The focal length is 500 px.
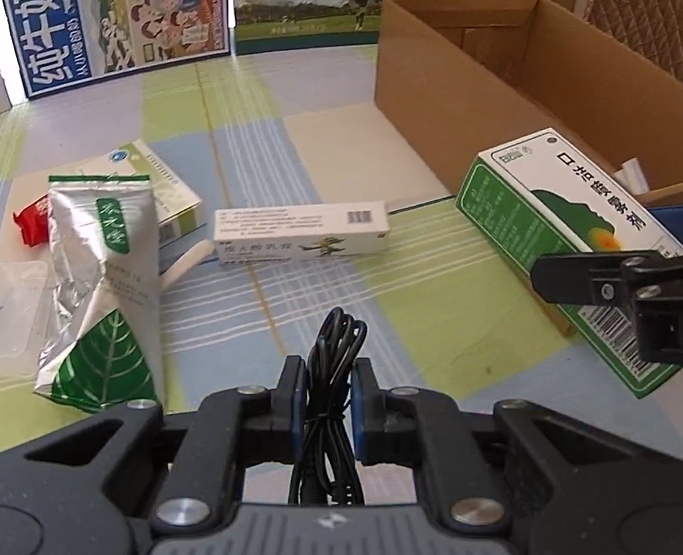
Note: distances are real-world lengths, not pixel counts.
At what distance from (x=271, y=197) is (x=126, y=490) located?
36.7 cm

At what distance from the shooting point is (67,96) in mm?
527

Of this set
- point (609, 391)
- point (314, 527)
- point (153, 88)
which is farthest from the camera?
point (153, 88)

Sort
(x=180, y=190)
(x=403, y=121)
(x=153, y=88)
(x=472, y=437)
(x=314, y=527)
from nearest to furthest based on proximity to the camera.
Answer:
(x=314, y=527)
(x=472, y=437)
(x=180, y=190)
(x=403, y=121)
(x=153, y=88)

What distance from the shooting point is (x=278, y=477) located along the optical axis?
26.6 centimetres

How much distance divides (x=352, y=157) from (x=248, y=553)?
0.439m

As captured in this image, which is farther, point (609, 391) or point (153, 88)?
point (153, 88)

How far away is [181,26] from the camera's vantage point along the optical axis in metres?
0.545

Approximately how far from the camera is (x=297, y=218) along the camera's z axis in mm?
355

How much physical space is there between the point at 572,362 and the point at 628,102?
0.292 m

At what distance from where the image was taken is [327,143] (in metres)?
0.481

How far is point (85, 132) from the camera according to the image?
478 mm

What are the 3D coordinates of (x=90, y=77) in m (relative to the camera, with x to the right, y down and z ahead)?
(-0.315, -0.246, 0.539)

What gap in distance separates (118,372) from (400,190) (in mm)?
281

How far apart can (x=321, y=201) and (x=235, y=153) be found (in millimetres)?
106

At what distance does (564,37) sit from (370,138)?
25.9 centimetres

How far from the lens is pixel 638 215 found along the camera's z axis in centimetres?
18.4

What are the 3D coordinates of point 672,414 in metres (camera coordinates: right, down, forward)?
(0.236, 0.102, 0.294)

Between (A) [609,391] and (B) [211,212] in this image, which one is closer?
(A) [609,391]

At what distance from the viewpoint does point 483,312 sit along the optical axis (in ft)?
1.161

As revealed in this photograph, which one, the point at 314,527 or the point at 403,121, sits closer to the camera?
the point at 314,527

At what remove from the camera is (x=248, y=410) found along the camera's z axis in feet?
0.331

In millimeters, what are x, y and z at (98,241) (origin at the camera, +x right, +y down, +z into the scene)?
(-154, -21, 292)
